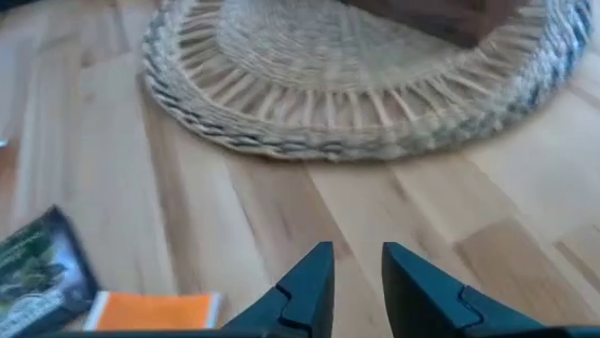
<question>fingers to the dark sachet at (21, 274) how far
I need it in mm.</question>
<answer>Around 192 mm to the dark sachet at (21, 274).</answer>
